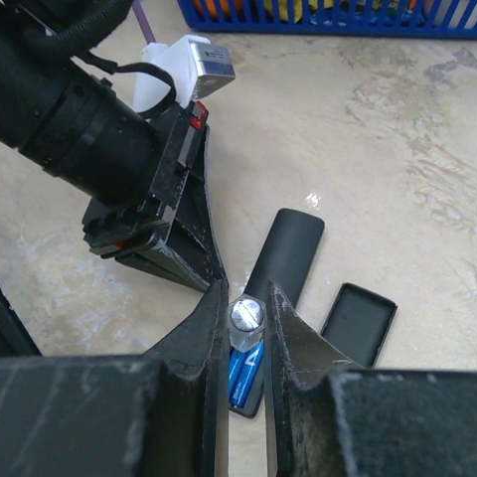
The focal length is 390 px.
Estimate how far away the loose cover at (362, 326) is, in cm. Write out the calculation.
Actual span ≈ 3.9 cm
Endpoints: (330, 312), (385, 336)
Span in pixels = √((385 − 330)² + (336 − 312)²) = 60 px
Depth = focal length × actual span / span in pixels = 390 × 3.9 / 60 = 25.4 cm
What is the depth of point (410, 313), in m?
0.269
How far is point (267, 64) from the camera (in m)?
0.401
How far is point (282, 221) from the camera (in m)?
0.297
